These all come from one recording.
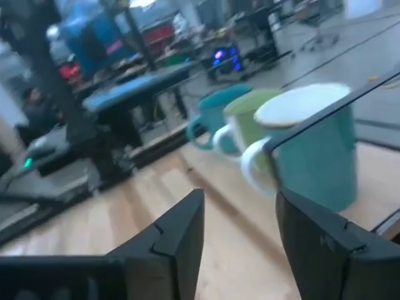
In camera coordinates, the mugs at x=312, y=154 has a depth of 10 inches.
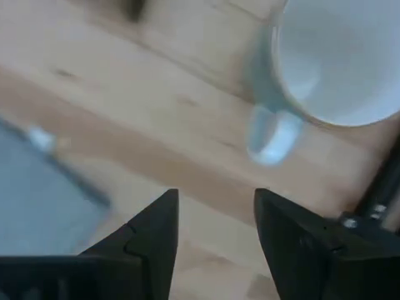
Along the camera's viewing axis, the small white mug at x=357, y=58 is 10 inches out.
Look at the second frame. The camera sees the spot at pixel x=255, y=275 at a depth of 11 inches.
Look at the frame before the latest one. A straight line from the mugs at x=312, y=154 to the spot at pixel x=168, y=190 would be 15 inches long.
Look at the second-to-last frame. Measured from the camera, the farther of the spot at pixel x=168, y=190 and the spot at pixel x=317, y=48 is the spot at pixel x=317, y=48.
